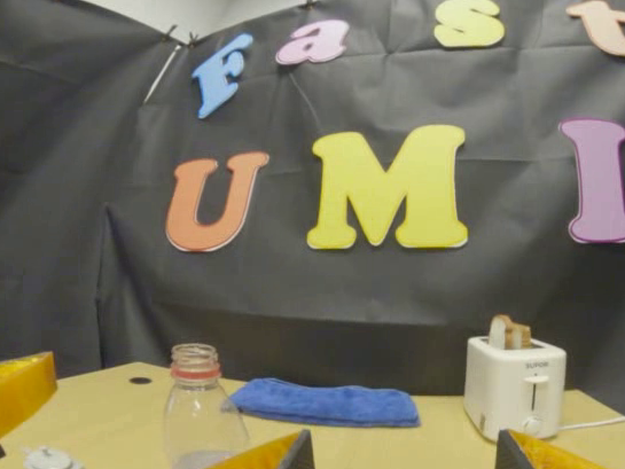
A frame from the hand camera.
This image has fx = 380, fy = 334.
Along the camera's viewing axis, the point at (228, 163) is 103.0 cm out.
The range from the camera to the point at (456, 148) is 79.3 cm.
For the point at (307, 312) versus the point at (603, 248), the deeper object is the point at (307, 312).
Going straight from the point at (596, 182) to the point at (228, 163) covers 91.5 cm.
